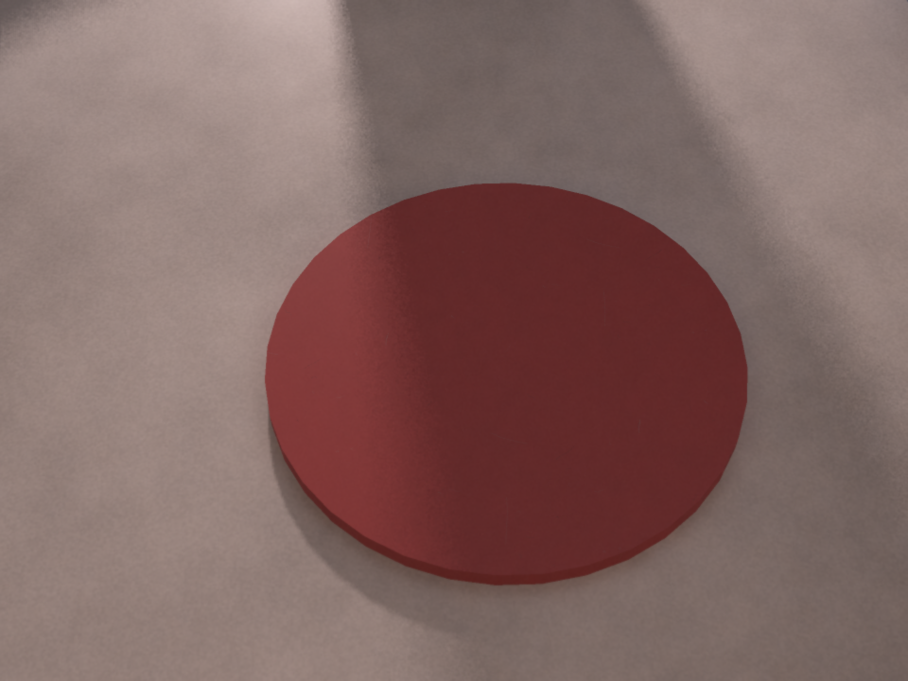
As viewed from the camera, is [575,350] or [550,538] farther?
[575,350]

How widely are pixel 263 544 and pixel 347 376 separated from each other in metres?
0.04

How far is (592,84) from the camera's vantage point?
30.7 cm

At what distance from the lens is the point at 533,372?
25.1 centimetres

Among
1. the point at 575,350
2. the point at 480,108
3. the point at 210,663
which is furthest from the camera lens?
the point at 480,108

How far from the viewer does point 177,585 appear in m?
0.23

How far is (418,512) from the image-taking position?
0.764ft

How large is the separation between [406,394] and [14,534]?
77 mm

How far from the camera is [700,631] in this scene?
223mm

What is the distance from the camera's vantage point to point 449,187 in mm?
287

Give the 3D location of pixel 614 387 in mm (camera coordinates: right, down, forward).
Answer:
(31, 9, 249)

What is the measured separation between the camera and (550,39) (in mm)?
317

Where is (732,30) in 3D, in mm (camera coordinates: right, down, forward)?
(69, -77, 318)

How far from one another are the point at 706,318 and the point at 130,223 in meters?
0.13

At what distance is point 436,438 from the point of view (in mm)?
242

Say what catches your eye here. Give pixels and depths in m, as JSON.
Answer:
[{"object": "coaster", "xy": [506, 383], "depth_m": 0.250}]

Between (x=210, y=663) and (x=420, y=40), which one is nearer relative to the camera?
(x=210, y=663)

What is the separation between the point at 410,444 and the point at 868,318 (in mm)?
99
